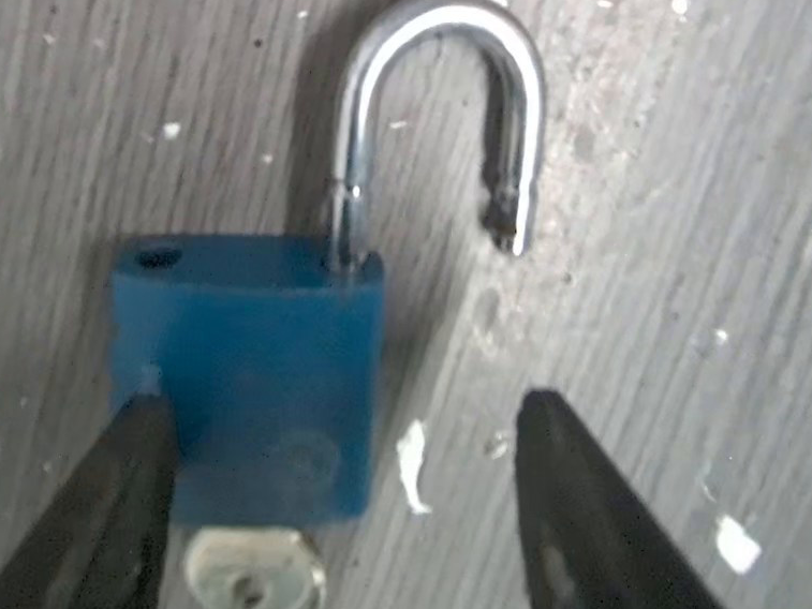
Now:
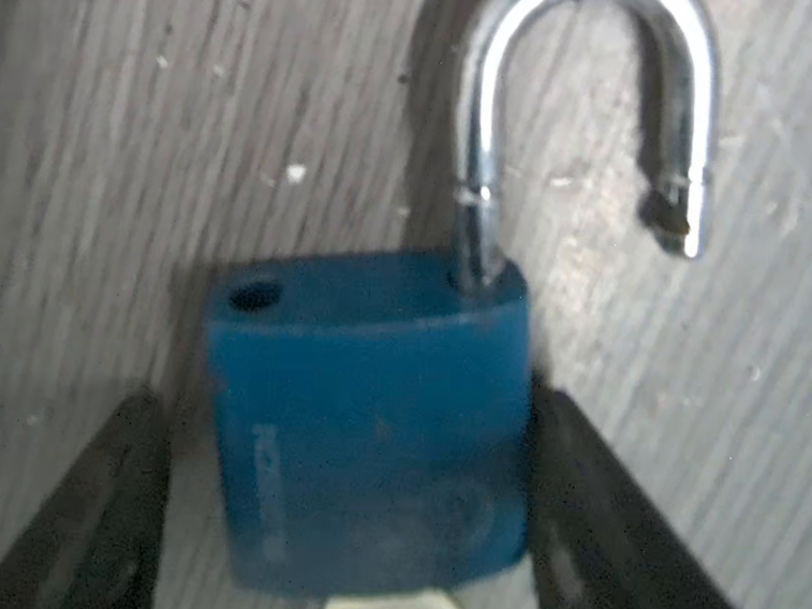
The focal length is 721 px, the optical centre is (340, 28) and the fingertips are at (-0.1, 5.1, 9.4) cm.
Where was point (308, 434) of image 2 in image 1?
[190, 380]
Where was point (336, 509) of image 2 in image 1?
[210, 450]
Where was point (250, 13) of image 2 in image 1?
out of view
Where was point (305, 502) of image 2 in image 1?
[184, 442]
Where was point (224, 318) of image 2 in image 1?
[125, 273]
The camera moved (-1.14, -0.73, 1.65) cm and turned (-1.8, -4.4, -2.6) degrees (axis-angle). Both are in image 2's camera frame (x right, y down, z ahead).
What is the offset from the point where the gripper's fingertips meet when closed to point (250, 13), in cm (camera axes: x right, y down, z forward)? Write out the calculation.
Same point in image 1: out of view, so can't triangulate
Depth by eye ≈ 8.6 cm
Right of the camera = (x - centre x) * depth / focal length = (250 - 340) * 8.6 / 721 = -1.1 cm
Down from the camera = (y - centre y) * depth / focal length = (13 - 28) * 8.6 / 721 = -0.2 cm
Offset = (right, down, depth) - fingertips = (-1.1, -0.2, 8.6) - (-0.1, 5.1, 9.4) = (-1.0, -5.3, -0.8) cm
Between the fingers? no
